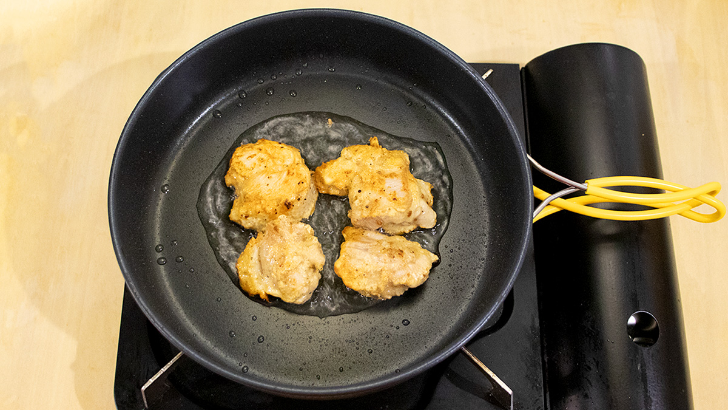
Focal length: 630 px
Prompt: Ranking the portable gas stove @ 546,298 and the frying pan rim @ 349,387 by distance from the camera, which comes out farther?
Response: The portable gas stove is the farther one.

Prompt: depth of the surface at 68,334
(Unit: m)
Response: I'd estimate 0.438 m.

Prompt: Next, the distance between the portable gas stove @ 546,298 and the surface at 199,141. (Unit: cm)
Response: 25.5 cm or so.

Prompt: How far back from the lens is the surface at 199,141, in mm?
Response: About 432 mm from the camera.

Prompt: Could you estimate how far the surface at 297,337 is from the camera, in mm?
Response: It's about 390 mm away.

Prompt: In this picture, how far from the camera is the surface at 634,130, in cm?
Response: 42.7 cm or so.

